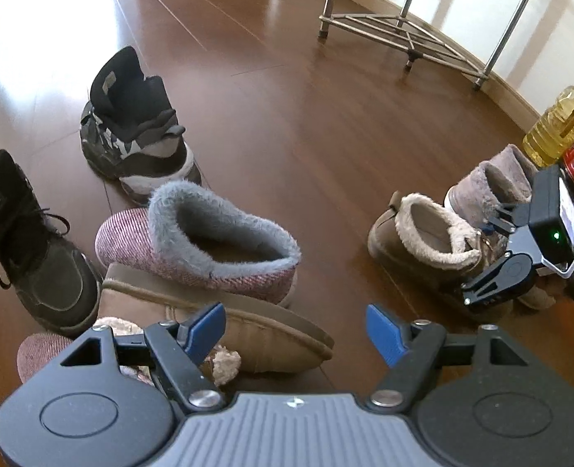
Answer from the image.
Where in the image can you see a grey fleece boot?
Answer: (492, 181)
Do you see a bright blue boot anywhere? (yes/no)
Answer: no
